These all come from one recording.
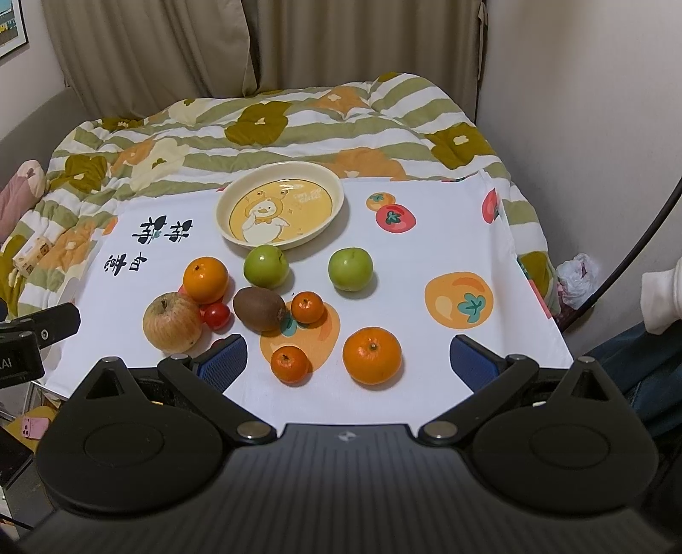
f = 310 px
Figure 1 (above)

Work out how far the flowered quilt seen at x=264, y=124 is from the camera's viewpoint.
101.7 cm
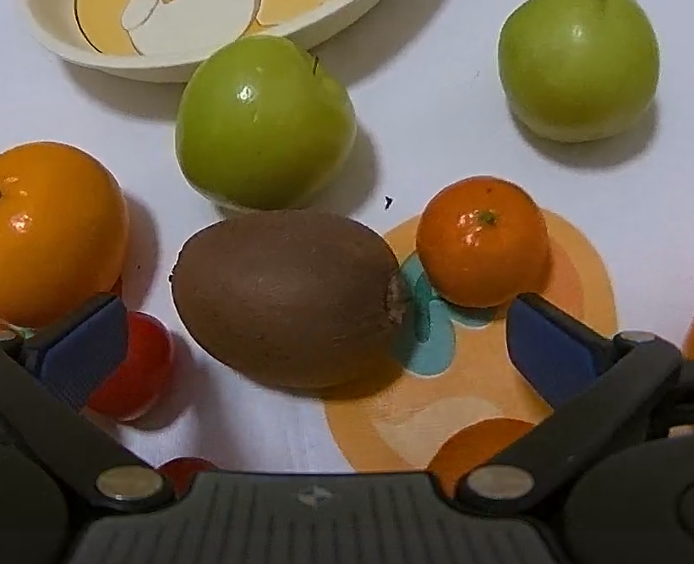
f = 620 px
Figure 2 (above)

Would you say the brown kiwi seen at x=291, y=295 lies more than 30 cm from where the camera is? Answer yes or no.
No
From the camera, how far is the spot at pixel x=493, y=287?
16.9 cm
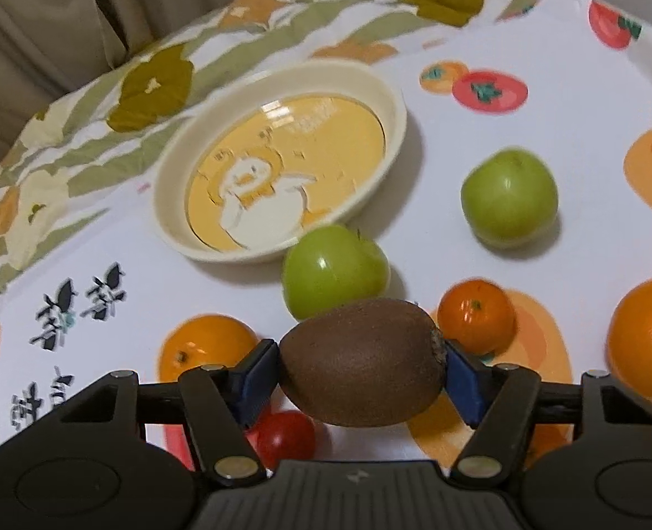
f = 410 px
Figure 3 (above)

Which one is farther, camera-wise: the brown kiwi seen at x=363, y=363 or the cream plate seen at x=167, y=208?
The cream plate
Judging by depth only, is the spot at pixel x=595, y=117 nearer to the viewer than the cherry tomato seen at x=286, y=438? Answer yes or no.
No
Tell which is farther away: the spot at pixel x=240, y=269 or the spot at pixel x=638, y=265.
The spot at pixel x=240, y=269
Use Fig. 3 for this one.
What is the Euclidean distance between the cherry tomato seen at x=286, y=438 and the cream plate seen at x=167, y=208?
19.5 cm
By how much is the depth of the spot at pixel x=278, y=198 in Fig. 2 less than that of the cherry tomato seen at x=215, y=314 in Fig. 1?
16.3 cm
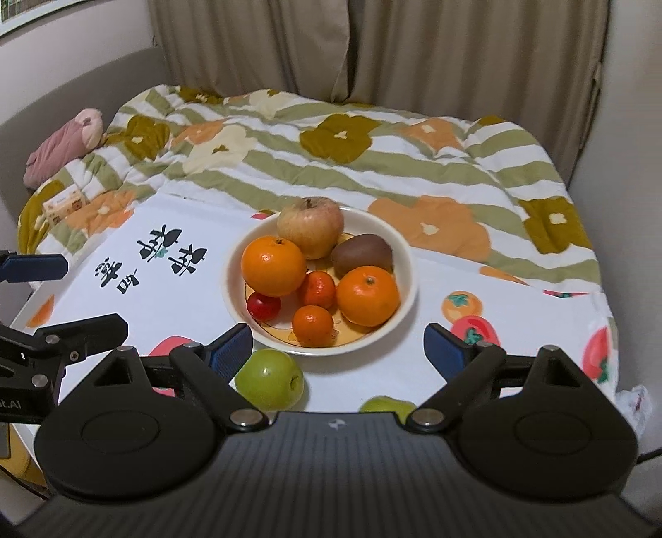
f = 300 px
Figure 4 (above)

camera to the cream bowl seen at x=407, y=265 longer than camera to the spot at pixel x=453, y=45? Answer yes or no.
No
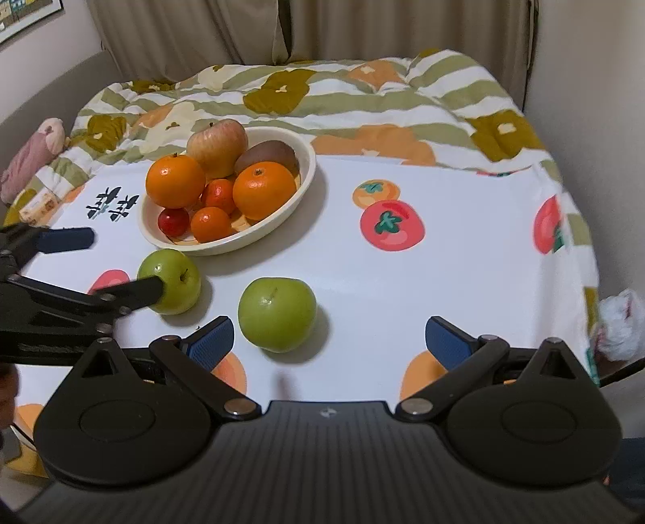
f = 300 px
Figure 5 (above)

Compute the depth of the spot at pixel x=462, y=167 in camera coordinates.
56.6 cm
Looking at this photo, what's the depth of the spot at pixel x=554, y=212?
21.6 cm
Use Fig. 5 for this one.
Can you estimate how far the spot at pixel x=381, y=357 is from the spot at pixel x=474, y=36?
132.2 cm
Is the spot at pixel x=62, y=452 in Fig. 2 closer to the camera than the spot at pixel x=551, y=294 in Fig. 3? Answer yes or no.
Yes
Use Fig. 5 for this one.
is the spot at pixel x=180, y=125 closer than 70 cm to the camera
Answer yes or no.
No
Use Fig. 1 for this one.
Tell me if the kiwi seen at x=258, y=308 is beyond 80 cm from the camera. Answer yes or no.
No
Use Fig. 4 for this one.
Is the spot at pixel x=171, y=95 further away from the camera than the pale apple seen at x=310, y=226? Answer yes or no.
Yes
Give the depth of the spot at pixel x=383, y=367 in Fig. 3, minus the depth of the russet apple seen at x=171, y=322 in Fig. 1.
-18.1 cm
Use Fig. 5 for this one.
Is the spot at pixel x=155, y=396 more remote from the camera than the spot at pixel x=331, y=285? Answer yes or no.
No
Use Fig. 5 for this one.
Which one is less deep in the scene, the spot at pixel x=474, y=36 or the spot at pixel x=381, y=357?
The spot at pixel x=381, y=357
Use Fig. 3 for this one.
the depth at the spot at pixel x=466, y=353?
11.8 cm
